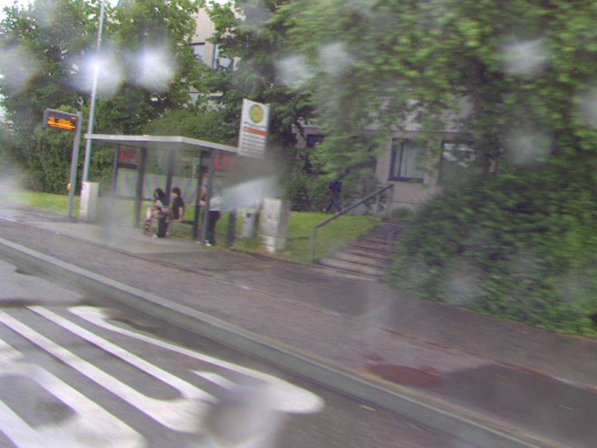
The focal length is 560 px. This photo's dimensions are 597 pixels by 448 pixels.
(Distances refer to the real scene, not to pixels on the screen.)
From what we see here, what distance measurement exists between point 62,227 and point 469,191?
1072 cm

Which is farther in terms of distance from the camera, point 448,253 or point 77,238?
point 77,238

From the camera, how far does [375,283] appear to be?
34.8 feet

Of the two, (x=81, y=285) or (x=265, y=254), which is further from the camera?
(x=265, y=254)

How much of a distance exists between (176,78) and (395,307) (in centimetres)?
2249

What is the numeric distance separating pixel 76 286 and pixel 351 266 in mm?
5337

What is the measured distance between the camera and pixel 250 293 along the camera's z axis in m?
8.67

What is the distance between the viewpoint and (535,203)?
8603 mm

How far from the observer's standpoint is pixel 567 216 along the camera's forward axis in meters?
8.00

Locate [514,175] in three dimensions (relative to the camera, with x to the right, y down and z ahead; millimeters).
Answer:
(3469, -752, 8531)

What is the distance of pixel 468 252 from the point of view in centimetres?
927

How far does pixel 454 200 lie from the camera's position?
9.58m

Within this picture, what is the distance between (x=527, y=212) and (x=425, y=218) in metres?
2.13

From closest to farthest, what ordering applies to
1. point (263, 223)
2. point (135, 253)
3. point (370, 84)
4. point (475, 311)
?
point (370, 84) → point (475, 311) → point (135, 253) → point (263, 223)

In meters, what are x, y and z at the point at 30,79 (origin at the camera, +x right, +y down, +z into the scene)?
(-14.60, -7.74, 33.83)

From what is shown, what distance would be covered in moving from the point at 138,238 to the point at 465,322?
9.14 metres

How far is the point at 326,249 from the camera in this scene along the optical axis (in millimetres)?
13138

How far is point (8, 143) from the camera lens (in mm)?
36428

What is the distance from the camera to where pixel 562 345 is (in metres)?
8.00

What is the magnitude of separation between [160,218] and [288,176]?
7.91m

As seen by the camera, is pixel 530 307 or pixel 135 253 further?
pixel 135 253

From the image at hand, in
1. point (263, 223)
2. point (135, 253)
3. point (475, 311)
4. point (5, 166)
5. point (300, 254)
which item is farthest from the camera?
point (5, 166)

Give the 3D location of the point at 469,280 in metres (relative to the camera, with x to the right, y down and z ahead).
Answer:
(2.98, 0.95, 9.34)
